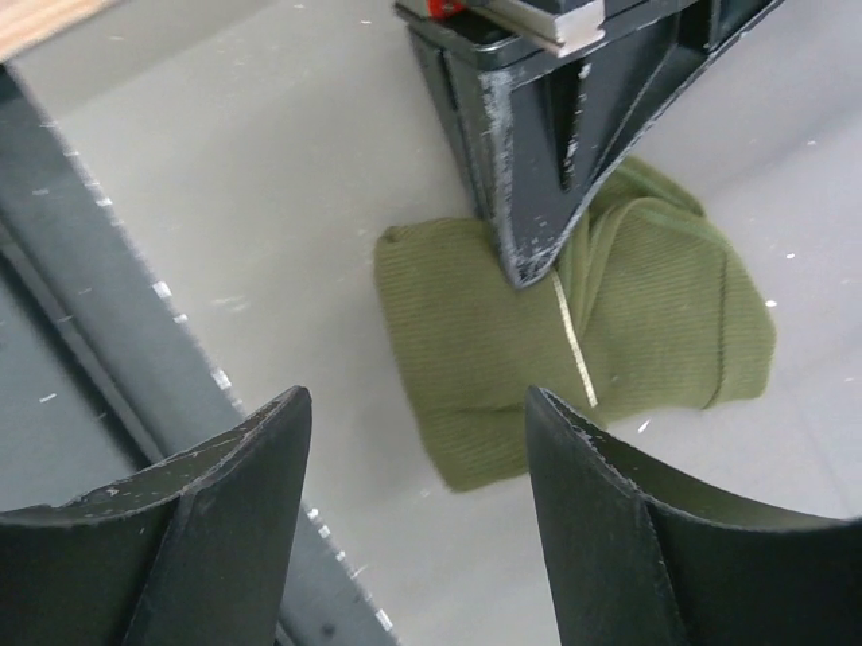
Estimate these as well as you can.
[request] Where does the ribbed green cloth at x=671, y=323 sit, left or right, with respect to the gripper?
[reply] right
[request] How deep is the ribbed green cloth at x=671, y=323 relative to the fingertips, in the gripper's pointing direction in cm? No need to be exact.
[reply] 4
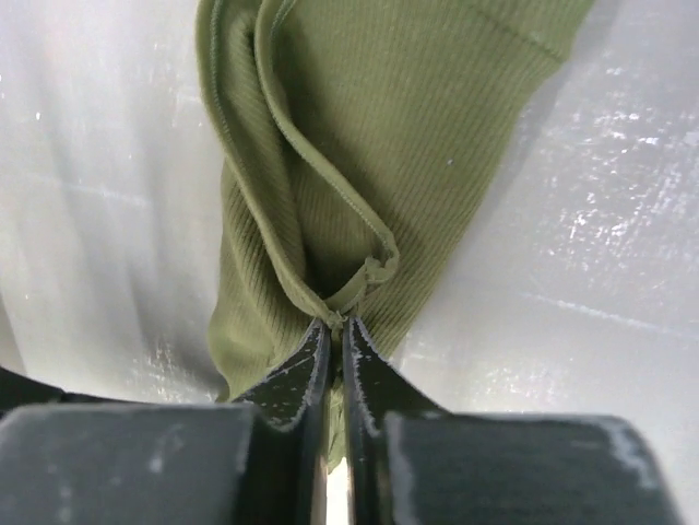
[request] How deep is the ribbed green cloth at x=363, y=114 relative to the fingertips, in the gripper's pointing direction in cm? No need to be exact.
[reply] 4
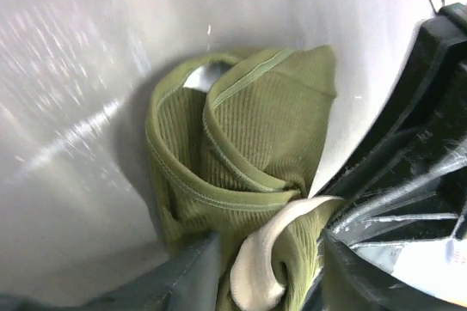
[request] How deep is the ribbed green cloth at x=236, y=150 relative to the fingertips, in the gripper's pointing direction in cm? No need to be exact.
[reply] 2
